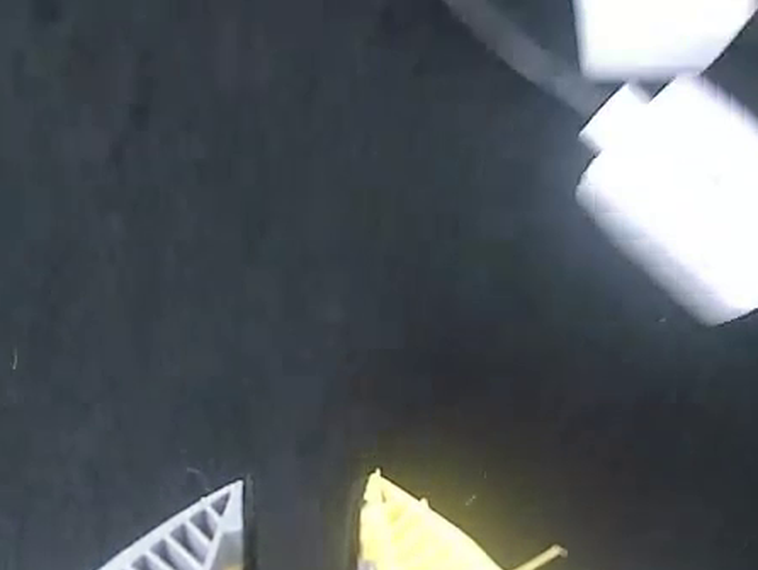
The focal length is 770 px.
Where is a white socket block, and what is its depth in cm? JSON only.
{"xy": [631, 36], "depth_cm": 16.8}
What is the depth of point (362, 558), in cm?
11.0
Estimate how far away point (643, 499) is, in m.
0.187
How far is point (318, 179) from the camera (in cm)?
19.2
